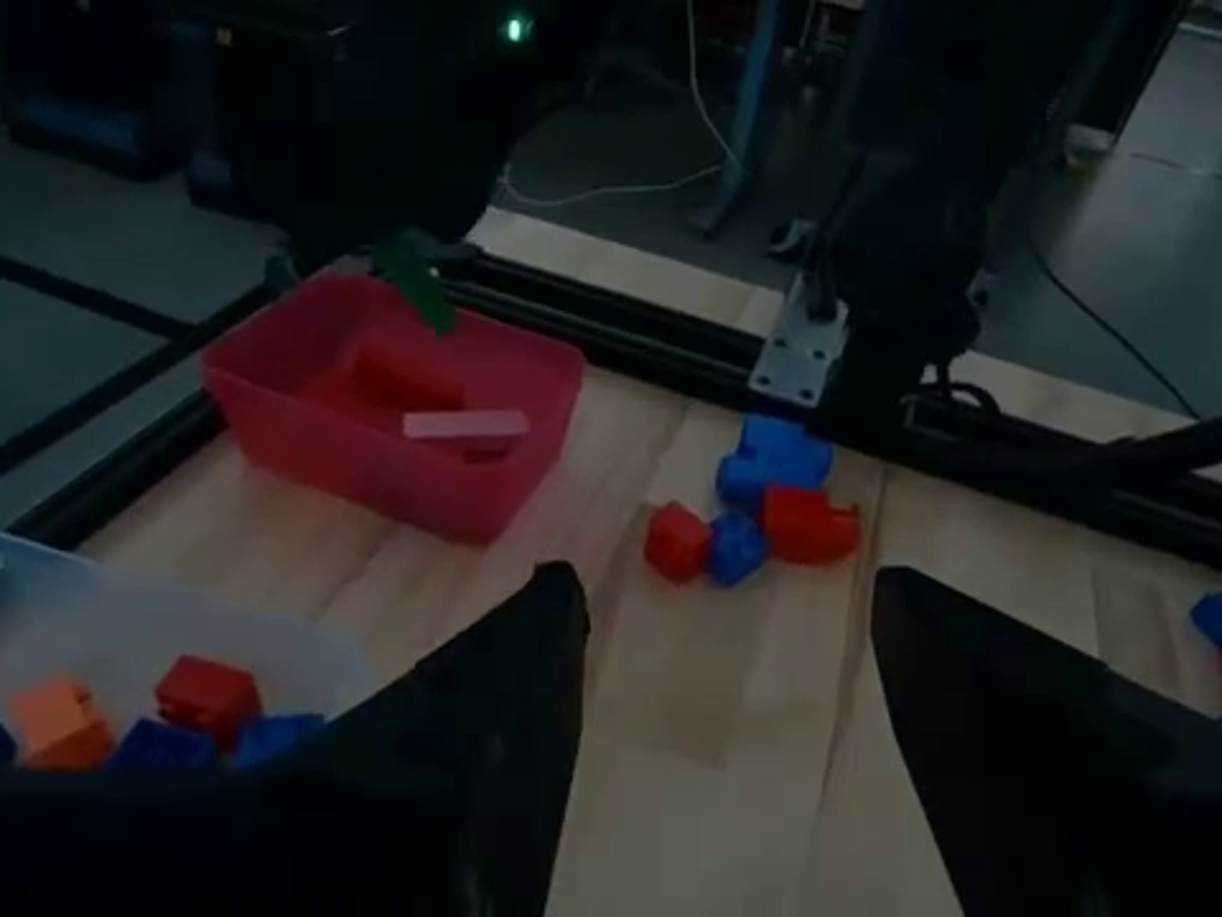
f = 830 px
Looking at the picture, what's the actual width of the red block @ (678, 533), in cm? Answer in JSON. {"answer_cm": 3.9}
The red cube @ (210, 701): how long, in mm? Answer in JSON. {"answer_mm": 37}
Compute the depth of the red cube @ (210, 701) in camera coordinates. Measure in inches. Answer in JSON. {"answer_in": 12.9}
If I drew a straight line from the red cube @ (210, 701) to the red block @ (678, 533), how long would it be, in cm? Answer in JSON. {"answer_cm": 23.0}
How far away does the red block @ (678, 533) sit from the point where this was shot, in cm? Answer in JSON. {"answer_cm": 44.4}
